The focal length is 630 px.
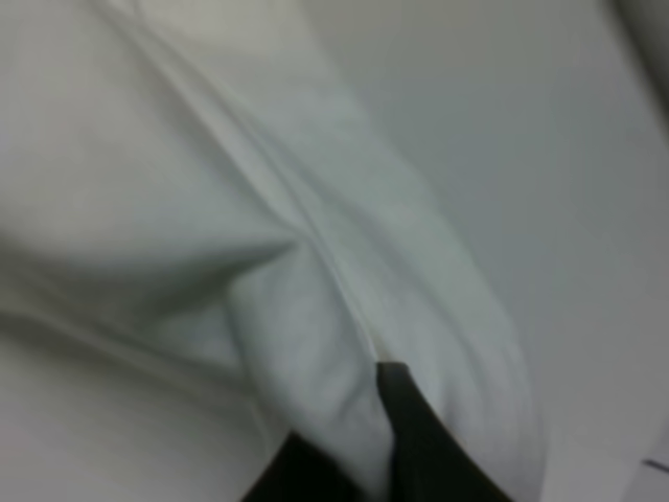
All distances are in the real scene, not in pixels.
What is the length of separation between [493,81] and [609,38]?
0.089 metres

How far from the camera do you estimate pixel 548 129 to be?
0.345 metres

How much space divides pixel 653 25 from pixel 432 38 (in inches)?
6.36

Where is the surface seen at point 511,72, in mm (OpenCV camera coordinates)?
(93, -95, 330)

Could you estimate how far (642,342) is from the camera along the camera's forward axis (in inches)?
15.65

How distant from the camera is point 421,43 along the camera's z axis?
30.2 cm

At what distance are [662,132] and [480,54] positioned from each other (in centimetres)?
14.8

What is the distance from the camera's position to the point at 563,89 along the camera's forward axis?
0.348 meters

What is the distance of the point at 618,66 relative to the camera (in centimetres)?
36.6

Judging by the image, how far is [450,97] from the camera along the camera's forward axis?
31.3 cm

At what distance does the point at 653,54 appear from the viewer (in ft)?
1.238

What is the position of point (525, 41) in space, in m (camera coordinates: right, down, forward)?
(0.101, -0.112, 0.332)

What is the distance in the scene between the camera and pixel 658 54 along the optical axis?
1.243ft

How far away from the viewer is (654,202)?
1.287 ft

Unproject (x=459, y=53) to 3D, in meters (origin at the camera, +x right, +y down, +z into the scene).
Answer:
(0.063, -0.099, 0.313)

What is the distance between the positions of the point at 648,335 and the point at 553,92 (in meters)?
0.170
